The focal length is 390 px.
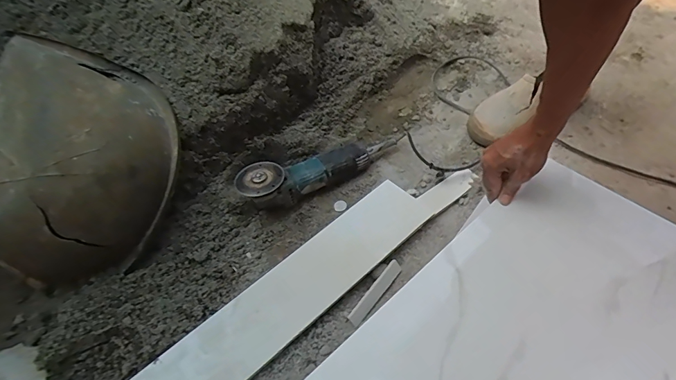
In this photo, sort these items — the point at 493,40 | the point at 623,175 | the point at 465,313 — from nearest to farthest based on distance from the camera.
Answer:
the point at 465,313 < the point at 623,175 < the point at 493,40

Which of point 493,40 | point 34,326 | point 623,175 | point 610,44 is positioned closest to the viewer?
point 610,44

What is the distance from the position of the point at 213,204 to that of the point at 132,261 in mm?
168

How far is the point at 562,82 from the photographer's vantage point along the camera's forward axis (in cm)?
44.7

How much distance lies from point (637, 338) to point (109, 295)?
2.425 ft

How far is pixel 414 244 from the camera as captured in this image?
0.693 metres

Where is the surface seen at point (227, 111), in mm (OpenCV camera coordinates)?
(-205, -146, 726)

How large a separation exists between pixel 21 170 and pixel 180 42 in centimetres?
31.9

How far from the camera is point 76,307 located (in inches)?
23.67

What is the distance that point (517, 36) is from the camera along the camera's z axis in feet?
3.370

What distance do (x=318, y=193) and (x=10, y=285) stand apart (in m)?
0.560

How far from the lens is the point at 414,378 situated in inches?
18.65

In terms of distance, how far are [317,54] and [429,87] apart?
279 mm

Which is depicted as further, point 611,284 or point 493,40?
point 493,40

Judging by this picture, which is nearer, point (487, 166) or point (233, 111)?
point (487, 166)

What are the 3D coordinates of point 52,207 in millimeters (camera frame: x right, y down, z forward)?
(-399, 25, 546)

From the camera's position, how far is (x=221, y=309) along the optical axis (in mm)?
610

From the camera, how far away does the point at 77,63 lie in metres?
0.671

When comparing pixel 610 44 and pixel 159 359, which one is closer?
pixel 610 44

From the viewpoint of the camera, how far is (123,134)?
60.0 cm

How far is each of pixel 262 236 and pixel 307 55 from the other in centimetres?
39.3

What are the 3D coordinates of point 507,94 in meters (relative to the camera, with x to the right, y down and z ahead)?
(0.346, -0.194, 0.799)

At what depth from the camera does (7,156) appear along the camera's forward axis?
592mm
